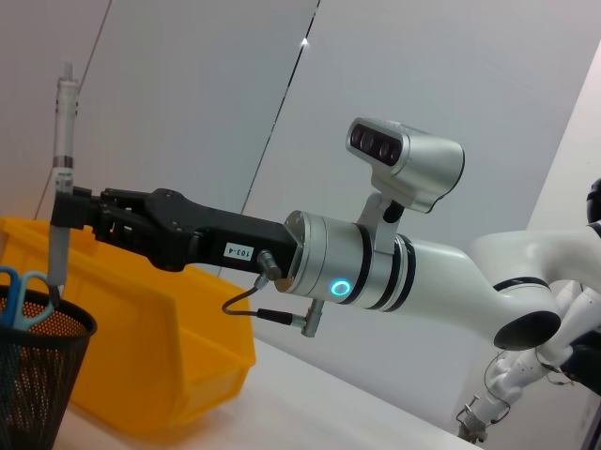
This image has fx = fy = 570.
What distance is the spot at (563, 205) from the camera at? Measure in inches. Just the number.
92.4
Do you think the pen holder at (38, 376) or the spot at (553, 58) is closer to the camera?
pen holder at (38, 376)
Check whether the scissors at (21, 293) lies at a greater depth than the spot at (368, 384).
No
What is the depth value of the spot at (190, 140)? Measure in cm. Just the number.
70.5
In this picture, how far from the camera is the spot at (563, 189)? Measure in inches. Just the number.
92.5
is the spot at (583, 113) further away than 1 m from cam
Yes
